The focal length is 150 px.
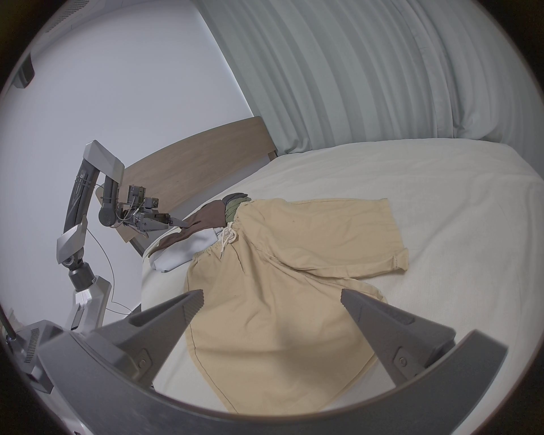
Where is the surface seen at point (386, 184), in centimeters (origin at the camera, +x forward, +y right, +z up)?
(36.3, 34.4, 10.1)

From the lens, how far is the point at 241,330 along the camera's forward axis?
194 mm

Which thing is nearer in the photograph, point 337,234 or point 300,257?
point 300,257

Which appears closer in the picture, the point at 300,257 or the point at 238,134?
the point at 300,257

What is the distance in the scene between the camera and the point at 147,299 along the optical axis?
0.338 metres

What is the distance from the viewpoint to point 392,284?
0.518 ft

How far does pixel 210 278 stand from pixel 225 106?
1431mm

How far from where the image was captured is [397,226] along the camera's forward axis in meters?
0.229

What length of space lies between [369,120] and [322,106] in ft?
1.188

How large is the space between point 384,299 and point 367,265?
0.164ft

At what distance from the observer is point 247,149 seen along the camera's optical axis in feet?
4.094

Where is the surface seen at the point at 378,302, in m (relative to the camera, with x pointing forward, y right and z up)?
(0.061, 0.057, -0.045)

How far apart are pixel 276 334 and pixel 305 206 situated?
32.5 centimetres

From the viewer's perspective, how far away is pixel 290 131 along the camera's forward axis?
3.998 ft

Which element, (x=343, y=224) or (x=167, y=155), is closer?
(x=343, y=224)

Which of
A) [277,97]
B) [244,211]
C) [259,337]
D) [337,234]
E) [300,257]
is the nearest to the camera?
[259,337]

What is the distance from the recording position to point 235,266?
1.059 ft

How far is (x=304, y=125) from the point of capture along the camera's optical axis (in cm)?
113.8

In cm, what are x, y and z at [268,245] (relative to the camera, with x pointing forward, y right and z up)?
(29.7, -0.5, -5.6)

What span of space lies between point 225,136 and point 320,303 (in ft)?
4.259

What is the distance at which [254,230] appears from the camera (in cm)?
35.9

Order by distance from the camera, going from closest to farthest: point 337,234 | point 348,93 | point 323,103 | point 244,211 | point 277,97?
point 337,234 < point 244,211 < point 348,93 < point 323,103 < point 277,97

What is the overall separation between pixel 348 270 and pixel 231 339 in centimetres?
20.6
